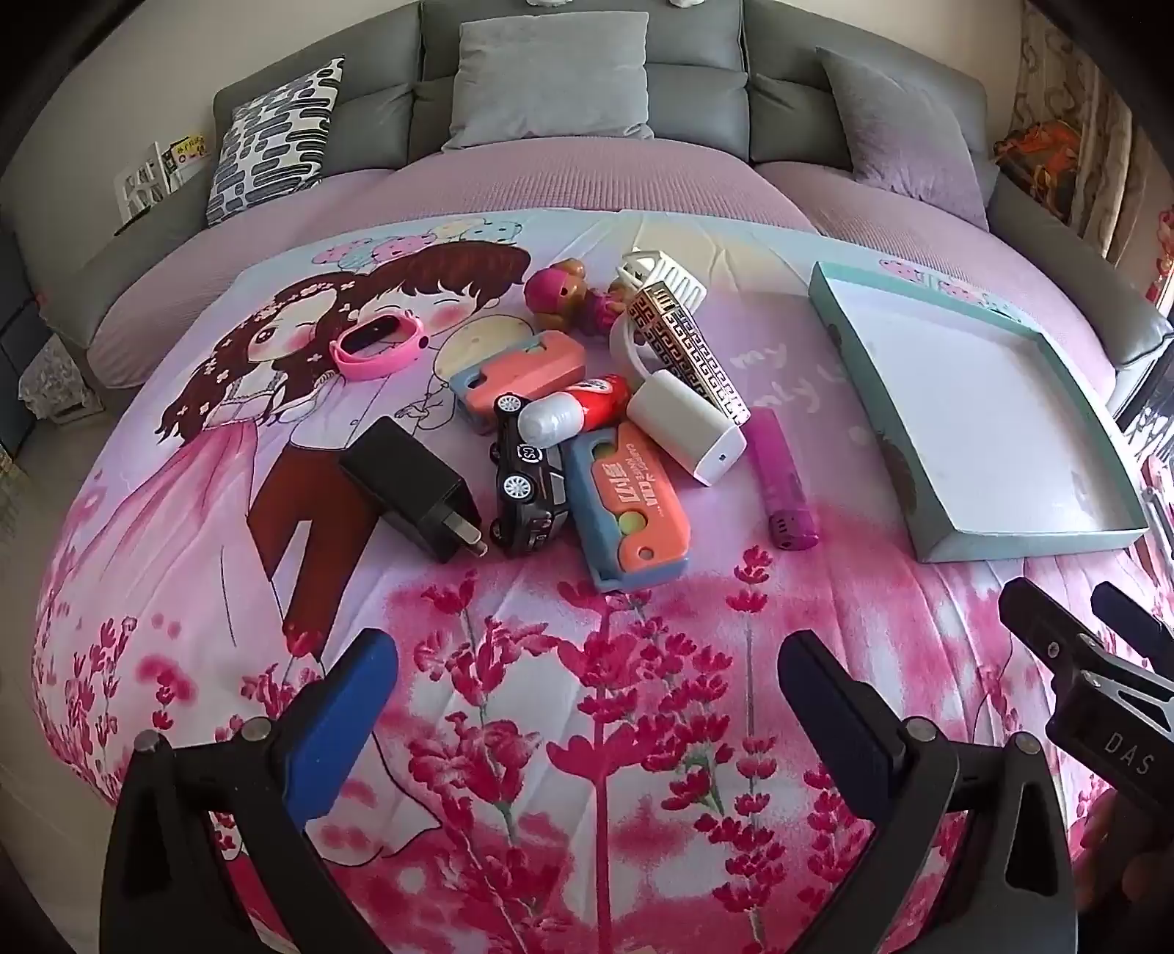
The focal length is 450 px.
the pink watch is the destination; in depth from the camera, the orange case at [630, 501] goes farther
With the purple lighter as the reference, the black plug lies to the left in the picture.
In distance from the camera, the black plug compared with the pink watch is closer.
